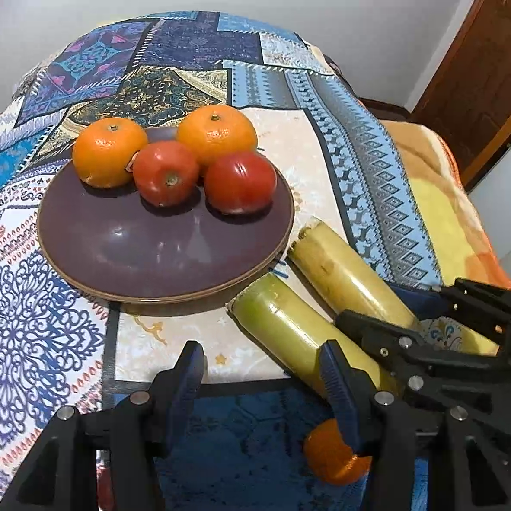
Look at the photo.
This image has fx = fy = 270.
With the dark brown plate seen at x=119, y=248 as the reference, is the red round fruit seen at x=241, y=180 to its left or right in the image? right
Check this for me: is the red round fruit seen at x=241, y=180 wider than 30 mm? Yes or no? yes
